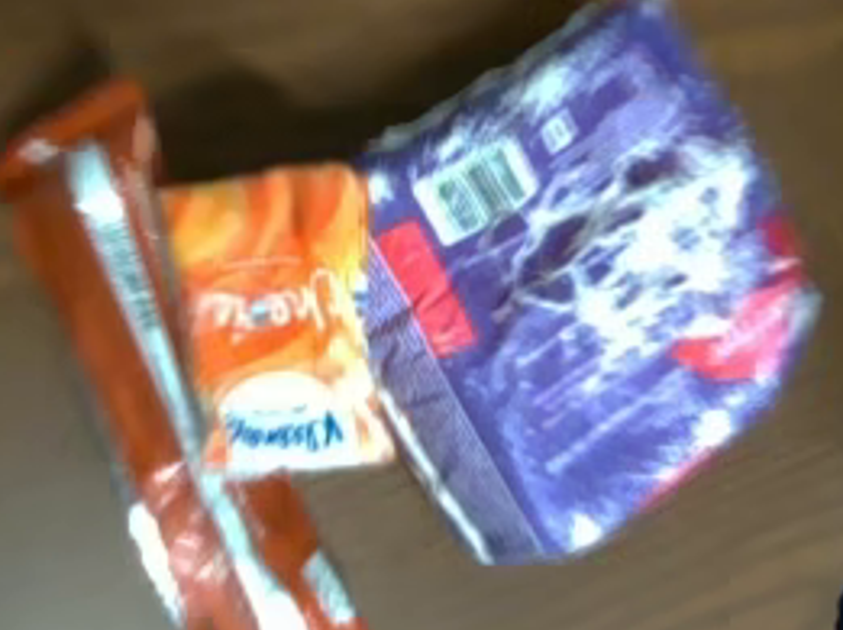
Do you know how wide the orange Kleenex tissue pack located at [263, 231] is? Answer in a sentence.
It measures about 4.0 cm.

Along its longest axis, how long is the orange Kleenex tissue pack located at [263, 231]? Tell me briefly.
Roughly 7.2 cm.

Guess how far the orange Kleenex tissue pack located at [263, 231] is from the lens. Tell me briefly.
Close to 25.5 cm.

